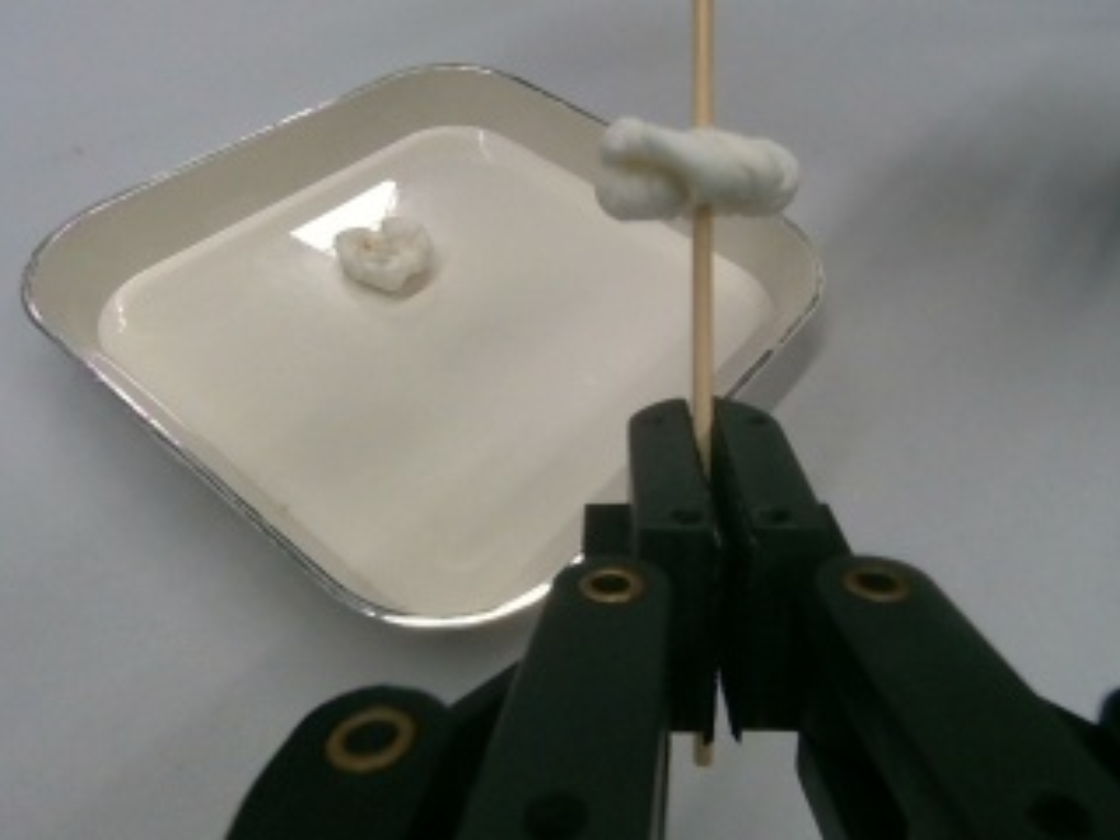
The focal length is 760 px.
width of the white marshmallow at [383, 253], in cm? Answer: 2.2 cm
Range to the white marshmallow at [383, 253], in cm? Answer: 19.5 cm
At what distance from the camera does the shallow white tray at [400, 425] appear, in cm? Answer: 17.4 cm
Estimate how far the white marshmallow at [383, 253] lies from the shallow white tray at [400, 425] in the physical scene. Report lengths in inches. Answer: 1.9 in
